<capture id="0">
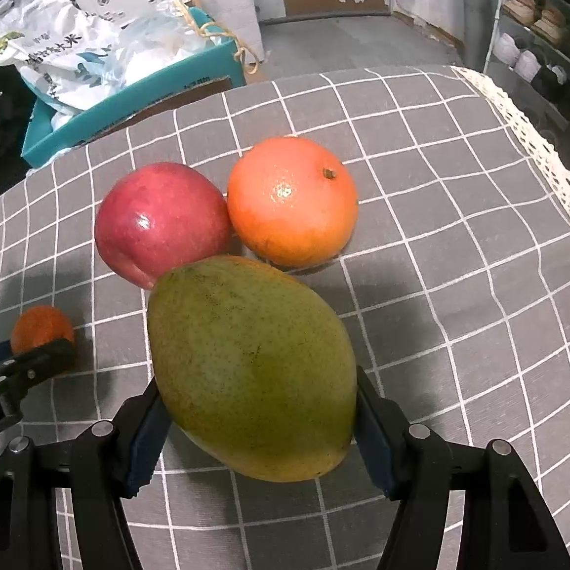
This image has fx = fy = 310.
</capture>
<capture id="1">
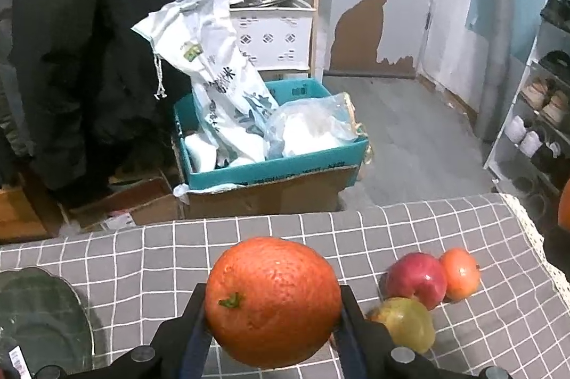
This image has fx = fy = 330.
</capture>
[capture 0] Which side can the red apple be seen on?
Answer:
Left.
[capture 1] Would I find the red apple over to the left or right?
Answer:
Right.
